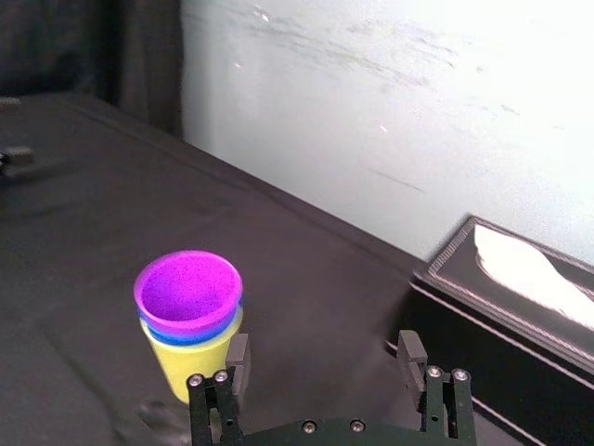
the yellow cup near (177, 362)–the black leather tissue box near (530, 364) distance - 233 millimeters
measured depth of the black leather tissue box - 244 millimeters
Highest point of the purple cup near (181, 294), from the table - 106 millimeters
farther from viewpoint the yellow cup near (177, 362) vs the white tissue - The white tissue
